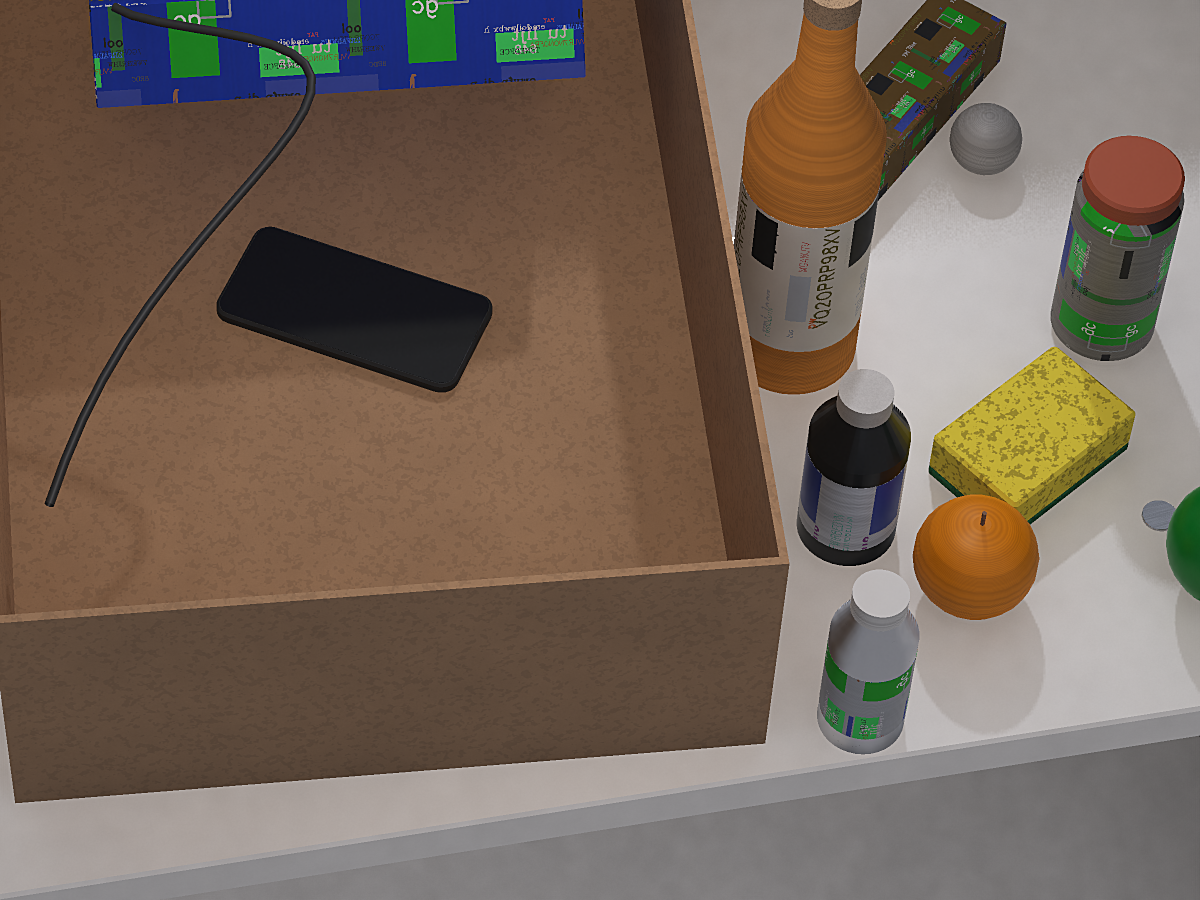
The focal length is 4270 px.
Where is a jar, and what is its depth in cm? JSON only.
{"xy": [1118, 248], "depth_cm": 236.5}
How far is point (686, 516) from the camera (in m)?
2.374
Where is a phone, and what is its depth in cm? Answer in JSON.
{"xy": [355, 309], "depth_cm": 244.0}
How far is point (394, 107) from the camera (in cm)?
254.1
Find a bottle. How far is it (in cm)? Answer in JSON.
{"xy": [869, 665], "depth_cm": 222.2}
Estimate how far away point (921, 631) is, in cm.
233.9
